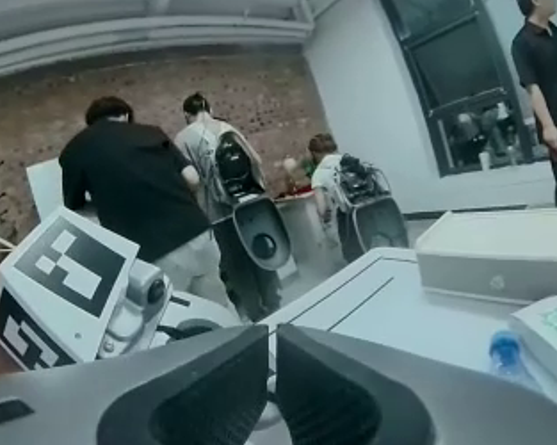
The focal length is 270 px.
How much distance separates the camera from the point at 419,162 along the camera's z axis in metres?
2.57

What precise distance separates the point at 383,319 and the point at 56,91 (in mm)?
2594

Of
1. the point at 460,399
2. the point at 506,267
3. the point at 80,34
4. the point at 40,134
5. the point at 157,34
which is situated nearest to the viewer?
the point at 460,399

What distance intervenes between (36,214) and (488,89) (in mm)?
3940

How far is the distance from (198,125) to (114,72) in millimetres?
1174

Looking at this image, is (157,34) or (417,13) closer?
(157,34)

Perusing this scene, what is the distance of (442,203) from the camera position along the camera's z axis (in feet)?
8.41

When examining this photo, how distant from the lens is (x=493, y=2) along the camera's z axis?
152.6 cm

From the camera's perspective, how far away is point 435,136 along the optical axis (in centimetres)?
248.5

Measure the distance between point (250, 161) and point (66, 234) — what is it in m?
1.54

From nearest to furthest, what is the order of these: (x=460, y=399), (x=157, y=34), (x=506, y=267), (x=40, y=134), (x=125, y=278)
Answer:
(x=460, y=399), (x=125, y=278), (x=506, y=267), (x=40, y=134), (x=157, y=34)

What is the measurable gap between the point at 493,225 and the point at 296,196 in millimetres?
2068

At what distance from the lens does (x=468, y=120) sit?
218.2cm

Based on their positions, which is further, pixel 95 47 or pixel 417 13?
pixel 417 13

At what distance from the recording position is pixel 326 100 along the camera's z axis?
308.4cm

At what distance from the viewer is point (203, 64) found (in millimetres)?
2315

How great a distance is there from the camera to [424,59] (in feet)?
7.39

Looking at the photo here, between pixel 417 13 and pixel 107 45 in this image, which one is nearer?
pixel 107 45

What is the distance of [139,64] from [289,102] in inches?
63.95

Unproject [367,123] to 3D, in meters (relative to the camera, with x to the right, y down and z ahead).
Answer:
(1.008, -1.093, 2.817)

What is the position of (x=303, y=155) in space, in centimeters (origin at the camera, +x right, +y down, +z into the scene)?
(28.3, -74.6, 295.0)

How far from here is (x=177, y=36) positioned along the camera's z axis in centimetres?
194.8

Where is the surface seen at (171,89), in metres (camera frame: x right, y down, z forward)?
(-0.973, -1.192, 2.160)
